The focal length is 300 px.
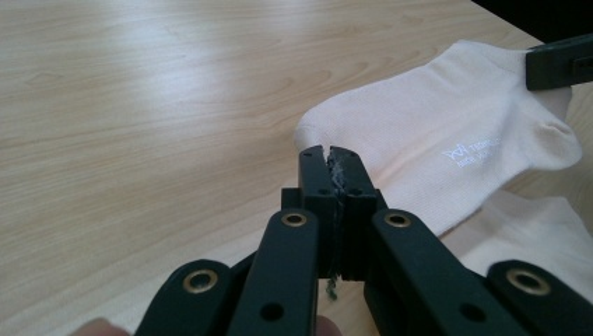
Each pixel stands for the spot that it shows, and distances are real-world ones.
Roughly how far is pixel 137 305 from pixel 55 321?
3.2 centimetres

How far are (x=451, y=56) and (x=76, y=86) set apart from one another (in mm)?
250

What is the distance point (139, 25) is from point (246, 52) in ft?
0.33

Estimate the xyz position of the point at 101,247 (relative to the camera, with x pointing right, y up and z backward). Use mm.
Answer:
(-98, -39, -151)

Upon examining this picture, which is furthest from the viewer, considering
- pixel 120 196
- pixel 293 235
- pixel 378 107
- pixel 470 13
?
pixel 470 13

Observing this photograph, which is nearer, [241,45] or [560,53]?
[560,53]

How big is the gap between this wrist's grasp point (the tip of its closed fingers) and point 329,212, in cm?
3.5

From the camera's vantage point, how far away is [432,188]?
0.11m

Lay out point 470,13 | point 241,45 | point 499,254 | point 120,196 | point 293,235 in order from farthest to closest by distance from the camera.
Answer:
point 470,13 → point 241,45 → point 499,254 → point 120,196 → point 293,235

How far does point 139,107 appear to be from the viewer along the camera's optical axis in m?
0.21

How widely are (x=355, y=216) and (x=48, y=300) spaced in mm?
143

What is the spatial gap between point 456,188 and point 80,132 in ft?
0.71

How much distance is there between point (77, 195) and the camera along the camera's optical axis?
0.542 ft

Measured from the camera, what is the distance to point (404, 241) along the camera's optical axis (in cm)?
6.4

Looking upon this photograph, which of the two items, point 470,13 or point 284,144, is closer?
point 284,144

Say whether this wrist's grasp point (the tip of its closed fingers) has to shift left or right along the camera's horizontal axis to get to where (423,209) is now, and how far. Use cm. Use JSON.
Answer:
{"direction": "right", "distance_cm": 3.4}

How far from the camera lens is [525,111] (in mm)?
173

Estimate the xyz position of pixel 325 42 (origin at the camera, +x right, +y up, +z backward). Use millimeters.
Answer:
(30, 134, -323)

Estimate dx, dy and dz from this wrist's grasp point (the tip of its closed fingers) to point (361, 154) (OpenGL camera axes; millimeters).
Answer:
(16, 13, -6)

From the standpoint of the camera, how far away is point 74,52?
237mm

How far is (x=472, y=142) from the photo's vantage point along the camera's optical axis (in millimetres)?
134

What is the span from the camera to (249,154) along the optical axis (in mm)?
206

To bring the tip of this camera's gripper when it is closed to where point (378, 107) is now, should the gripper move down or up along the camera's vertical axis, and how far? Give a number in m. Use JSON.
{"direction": "up", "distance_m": 0.035}

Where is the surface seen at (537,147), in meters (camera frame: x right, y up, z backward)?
(0.135, 0.011, -0.168)

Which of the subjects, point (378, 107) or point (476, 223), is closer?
point (378, 107)

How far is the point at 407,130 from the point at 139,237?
14.4 centimetres

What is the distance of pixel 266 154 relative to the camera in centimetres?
20.9
